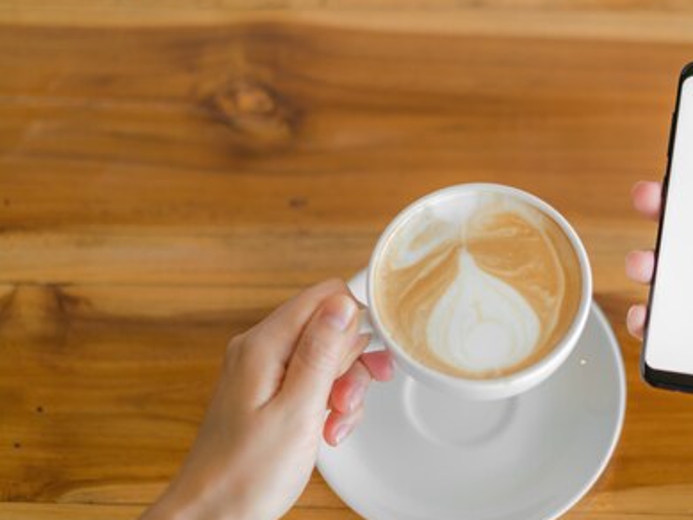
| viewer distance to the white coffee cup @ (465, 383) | 0.650 meters |
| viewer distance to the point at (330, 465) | 0.709 meters |
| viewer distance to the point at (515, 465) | 0.717 meters |
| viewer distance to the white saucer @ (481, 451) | 0.721 meters |
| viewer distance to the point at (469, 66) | 0.797 meters |
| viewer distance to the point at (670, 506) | 0.730 meters |
